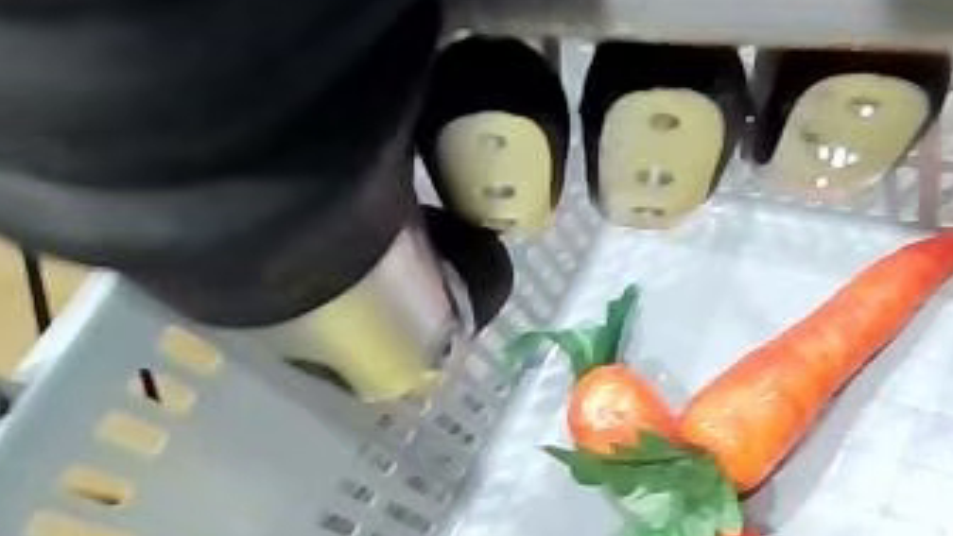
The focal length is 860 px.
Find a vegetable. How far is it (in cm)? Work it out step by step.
Location: (755, 409)
Edges: (713, 456), (905, 246)
Apparent size = √((905 - 713)² + (456 - 246)²) = 285 px
Real size ≈ 10.5 cm
Distance from the camera = focal length · real size / apparent size = 860 · 10.5 / 285 = 31.7 cm
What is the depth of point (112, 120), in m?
0.060
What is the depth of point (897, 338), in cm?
31.9
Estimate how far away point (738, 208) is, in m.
0.381
